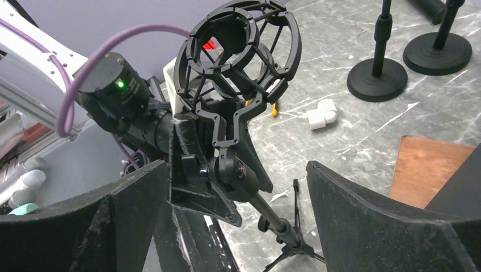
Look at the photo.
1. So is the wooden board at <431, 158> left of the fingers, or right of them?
right
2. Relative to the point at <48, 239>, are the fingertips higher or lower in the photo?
higher
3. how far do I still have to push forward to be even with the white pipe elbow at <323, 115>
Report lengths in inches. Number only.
9.6
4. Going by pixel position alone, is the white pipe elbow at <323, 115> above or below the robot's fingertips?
above
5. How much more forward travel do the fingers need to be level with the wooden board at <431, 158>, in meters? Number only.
0.135
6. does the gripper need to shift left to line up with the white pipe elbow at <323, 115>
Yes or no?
no
